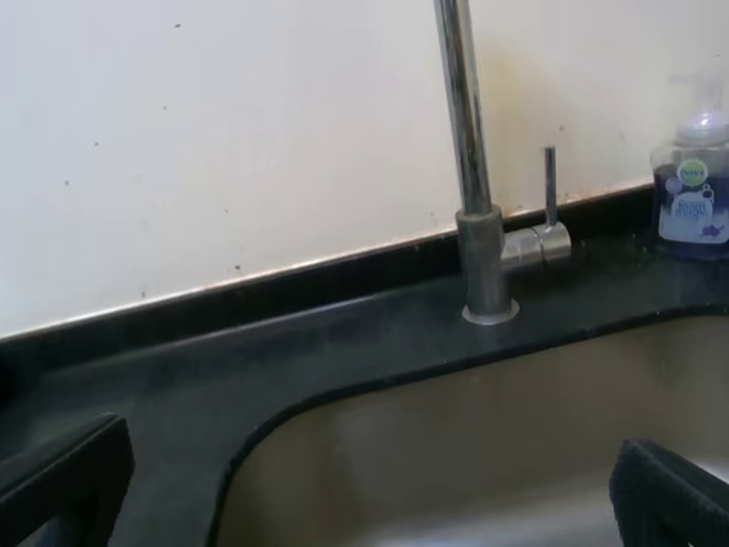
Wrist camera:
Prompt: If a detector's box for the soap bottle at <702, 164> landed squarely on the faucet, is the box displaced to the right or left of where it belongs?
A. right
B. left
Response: B.

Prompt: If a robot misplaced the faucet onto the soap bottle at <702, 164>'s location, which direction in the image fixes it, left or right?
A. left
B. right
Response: A.

